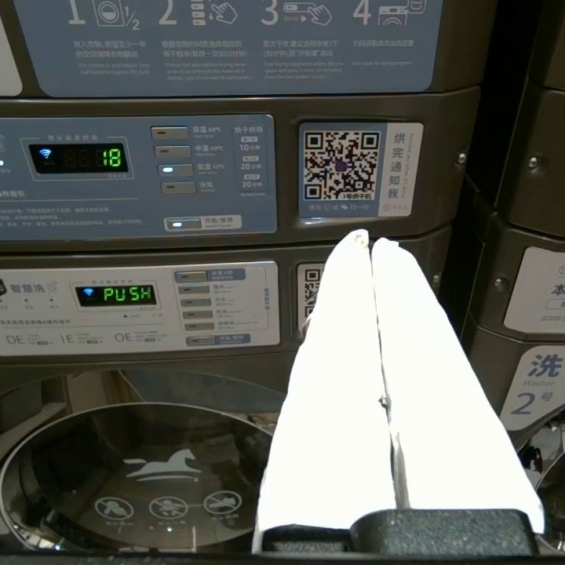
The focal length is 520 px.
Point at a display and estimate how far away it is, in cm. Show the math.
Position in the image: (66, 158)
Edges: (32, 159), (126, 157)
Apparent size = √((126 − 32)² + (159 − 157)²) = 94 px
Actual size ≈ 6.8 cm
Distance from the camera = focal length × actual size ÷ apparent size = 520 × 6.8 ÷ 94 = 37.6 cm
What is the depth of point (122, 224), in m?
0.420
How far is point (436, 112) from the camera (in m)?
0.404
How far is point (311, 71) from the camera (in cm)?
36.8
